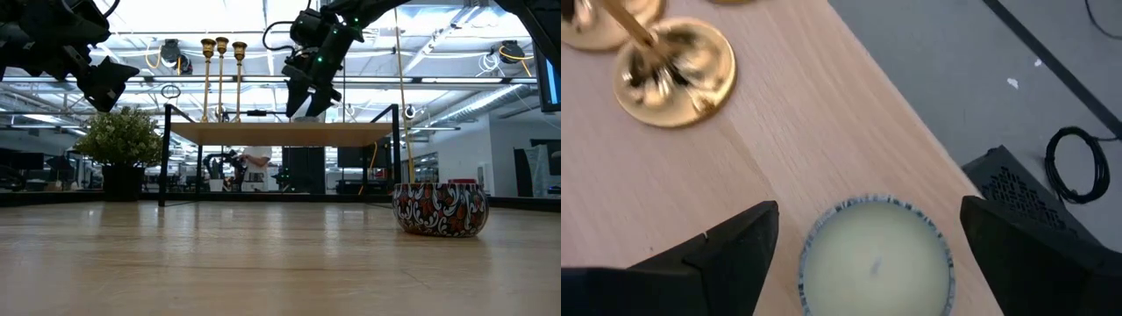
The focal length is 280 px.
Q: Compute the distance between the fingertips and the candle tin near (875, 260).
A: 0.021 m
